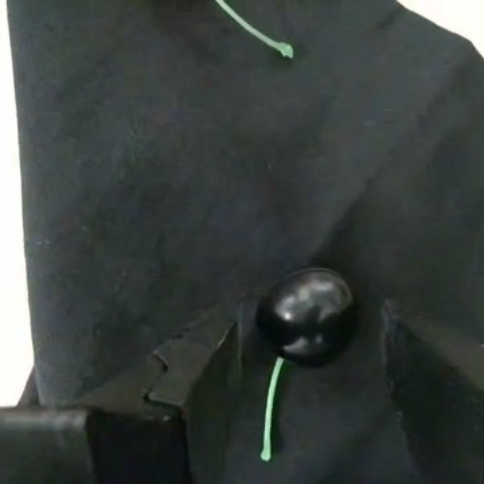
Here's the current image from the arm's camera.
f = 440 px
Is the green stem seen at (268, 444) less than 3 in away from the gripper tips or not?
yes
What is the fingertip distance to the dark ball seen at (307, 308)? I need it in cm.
I estimate 0.8 cm.
